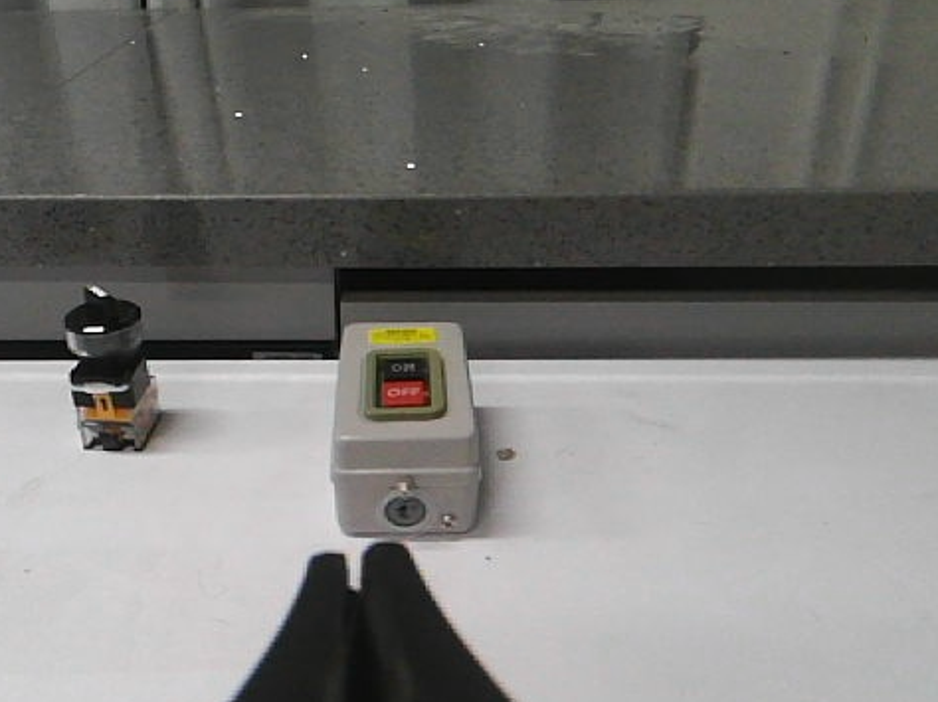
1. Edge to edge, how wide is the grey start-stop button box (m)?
About 0.057 m, judging by the image.
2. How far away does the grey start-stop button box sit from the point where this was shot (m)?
The grey start-stop button box sits about 0.381 m away.
